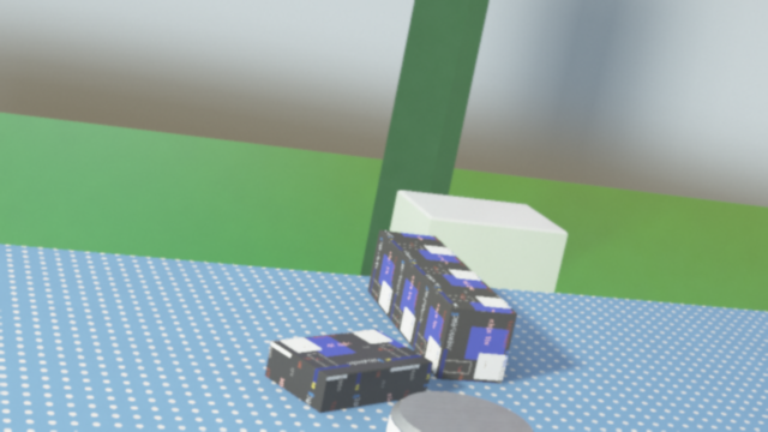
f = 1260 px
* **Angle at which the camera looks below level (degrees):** 14
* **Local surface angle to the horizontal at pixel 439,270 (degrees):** 0
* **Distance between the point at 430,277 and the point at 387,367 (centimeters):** 12.6
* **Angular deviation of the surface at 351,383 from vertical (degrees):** 0
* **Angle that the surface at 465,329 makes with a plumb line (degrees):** 0
